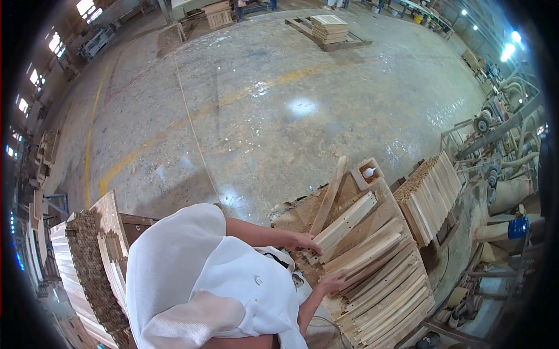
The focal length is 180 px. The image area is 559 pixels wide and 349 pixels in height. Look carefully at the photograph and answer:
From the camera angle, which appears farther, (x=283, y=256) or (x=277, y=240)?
(x=283, y=256)

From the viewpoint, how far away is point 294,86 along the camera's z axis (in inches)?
70.52

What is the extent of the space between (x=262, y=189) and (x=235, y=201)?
9.83 inches

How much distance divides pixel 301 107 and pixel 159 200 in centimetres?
169.0

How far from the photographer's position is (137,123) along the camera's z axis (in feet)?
5.392

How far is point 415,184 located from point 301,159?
101.5 centimetres

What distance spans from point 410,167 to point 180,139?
2.437 meters

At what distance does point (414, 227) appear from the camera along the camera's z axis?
3.347 feet

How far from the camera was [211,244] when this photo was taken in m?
0.186

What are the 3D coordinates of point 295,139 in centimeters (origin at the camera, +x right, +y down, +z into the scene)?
(13.1, -33.7, 161.0)

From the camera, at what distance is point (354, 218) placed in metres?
0.631

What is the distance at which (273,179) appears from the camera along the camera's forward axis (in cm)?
150.4

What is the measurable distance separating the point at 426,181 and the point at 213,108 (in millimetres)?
2103

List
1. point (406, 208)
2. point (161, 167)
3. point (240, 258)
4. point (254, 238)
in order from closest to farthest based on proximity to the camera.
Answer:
point (240, 258) < point (254, 238) < point (406, 208) < point (161, 167)

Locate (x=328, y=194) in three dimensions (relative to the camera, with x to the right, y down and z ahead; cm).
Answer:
(19.9, 7.9, 73.3)

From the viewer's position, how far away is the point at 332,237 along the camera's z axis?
570 mm

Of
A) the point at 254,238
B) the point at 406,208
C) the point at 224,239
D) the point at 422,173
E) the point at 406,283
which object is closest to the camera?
the point at 224,239

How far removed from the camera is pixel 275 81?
1787 millimetres

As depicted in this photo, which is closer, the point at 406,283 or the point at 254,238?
the point at 254,238

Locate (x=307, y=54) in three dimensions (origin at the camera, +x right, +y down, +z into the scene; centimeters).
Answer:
(35.3, -160.7, 194.6)

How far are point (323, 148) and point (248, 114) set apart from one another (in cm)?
79.9

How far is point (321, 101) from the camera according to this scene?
1.756 meters

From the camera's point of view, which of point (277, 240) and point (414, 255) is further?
point (414, 255)
